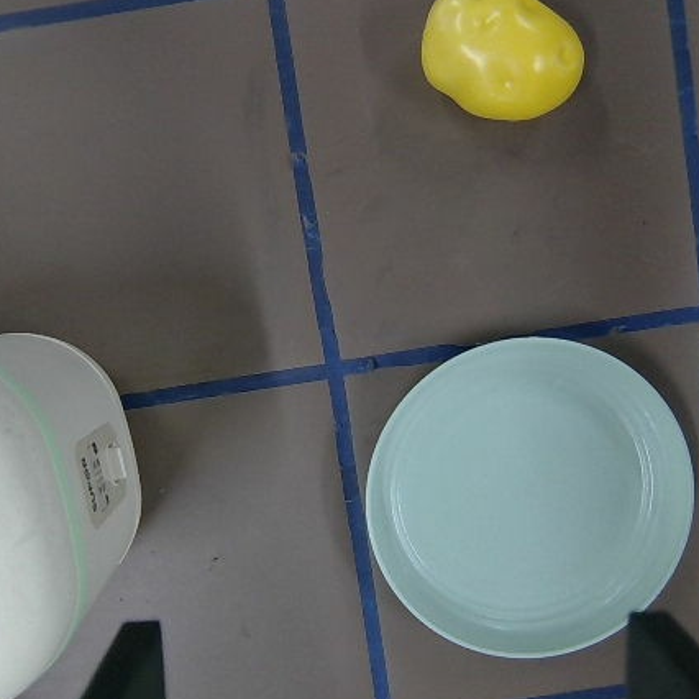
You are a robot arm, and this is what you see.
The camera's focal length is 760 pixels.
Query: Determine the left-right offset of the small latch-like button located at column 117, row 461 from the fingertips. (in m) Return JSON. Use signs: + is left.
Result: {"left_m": 0.129}
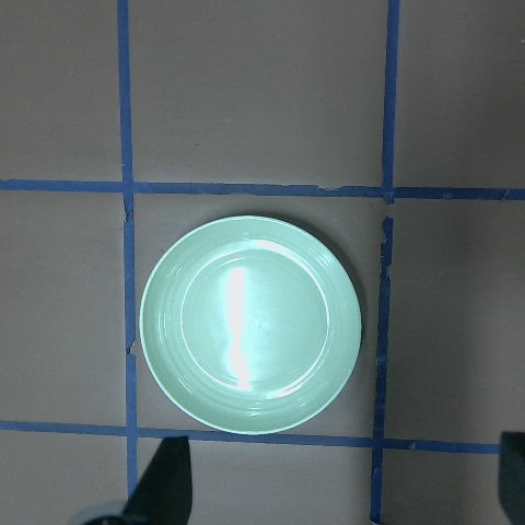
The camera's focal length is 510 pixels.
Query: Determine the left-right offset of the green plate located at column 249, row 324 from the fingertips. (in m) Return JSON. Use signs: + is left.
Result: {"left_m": 0.062}
